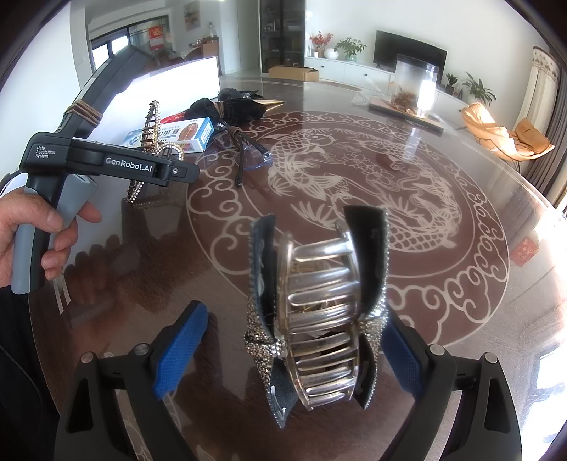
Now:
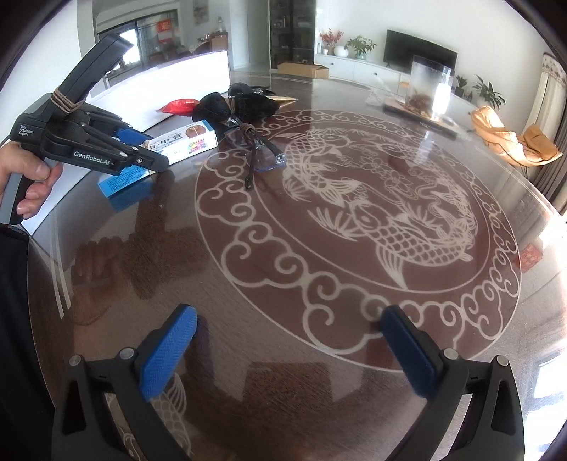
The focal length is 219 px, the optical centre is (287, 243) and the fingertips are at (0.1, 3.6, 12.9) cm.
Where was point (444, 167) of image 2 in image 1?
[427, 161]
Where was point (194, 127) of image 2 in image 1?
[184, 131]
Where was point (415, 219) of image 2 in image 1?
[396, 209]
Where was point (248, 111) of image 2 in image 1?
[236, 114]
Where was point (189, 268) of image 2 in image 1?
[181, 260]
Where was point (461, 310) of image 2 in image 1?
[445, 294]
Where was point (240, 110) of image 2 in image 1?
[228, 114]
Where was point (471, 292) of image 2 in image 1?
[455, 277]
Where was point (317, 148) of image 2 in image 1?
[302, 147]
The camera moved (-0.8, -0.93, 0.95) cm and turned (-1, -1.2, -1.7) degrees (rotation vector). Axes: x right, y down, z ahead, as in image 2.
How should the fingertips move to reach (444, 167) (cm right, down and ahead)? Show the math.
Same point in image 1: (427, 161)
Lens distortion: too large to triangulate
Depth ~ 21.5 cm
Right of the camera ~ 20.0 cm
Down from the camera ~ -9.8 cm
From the fingertips = (right, down, depth) - fingertips = (20.0, -9.8, 21.5) - (0.1, 3.6, 12.9) = (19.9, -13.4, 8.6) cm
Between the fingers? no
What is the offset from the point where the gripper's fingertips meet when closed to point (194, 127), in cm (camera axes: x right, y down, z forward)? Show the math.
Same point in image 1: (184, 131)
Lens distortion: too large to triangulate
Depth ~ 20.7 cm
Right of the camera ~ -10.6 cm
Down from the camera ~ -13.2 cm
From the fingertips = (right, down, depth) - fingertips = (-10.6, -13.2, 20.7) - (0.1, 3.6, 12.9) = (-10.7, -16.8, 7.8) cm
Between the fingers? no
